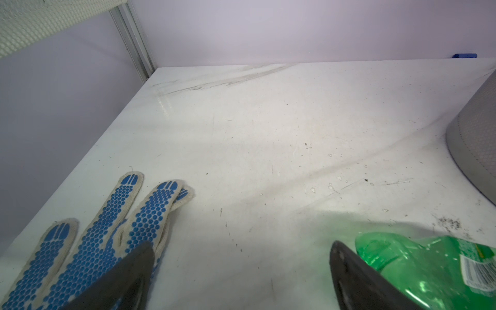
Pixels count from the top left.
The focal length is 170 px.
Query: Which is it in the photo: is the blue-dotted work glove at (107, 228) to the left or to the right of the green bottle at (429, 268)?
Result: left
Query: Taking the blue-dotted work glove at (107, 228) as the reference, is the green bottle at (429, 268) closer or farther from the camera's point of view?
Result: closer
